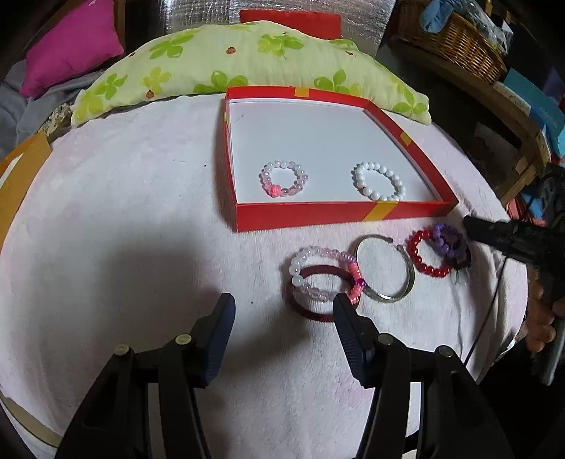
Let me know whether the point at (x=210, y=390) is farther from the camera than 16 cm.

no

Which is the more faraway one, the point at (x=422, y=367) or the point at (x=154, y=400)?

the point at (x=154, y=400)

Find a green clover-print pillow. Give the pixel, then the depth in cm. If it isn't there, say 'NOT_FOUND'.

(x=247, y=59), 29.5 cm

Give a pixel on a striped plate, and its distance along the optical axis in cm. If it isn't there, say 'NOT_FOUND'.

NOT_FOUND

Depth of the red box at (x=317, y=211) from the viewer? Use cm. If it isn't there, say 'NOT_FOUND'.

16.8 cm

